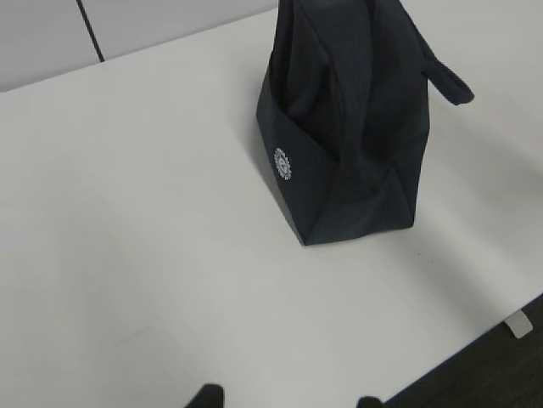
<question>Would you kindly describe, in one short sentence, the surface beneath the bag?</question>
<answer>The bag is on a smooth white tabletop.</answer>
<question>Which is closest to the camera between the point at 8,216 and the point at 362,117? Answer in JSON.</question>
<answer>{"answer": "point at 362,117"}</answer>
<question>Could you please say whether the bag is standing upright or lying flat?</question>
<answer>Standing upright</answer>
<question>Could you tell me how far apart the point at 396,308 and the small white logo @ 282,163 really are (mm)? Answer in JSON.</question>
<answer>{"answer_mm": 174}</answer>
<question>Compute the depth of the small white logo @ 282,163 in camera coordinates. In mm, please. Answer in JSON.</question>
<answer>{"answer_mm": 420}</answer>
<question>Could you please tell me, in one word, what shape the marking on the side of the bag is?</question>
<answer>Round</answer>
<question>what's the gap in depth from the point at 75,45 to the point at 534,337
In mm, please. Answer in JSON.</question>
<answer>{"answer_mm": 444}</answer>
